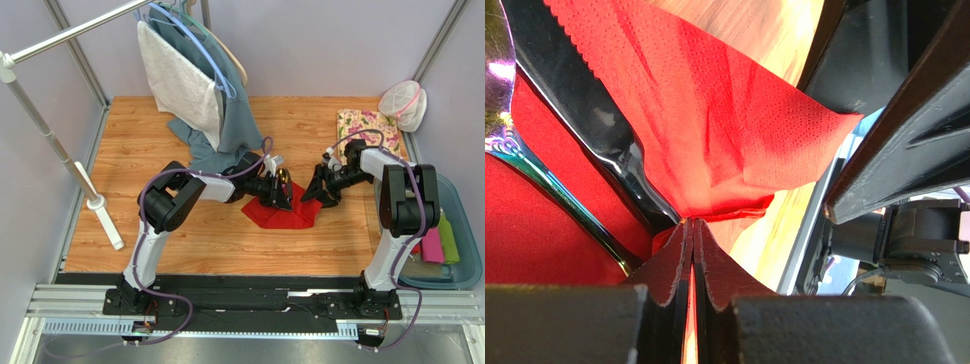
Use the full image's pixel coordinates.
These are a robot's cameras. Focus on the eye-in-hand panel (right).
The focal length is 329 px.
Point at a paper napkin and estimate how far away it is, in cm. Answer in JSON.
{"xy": [707, 129], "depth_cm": 14.1}
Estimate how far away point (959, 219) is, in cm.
32.4
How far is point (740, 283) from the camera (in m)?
0.079
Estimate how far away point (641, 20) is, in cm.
11.2
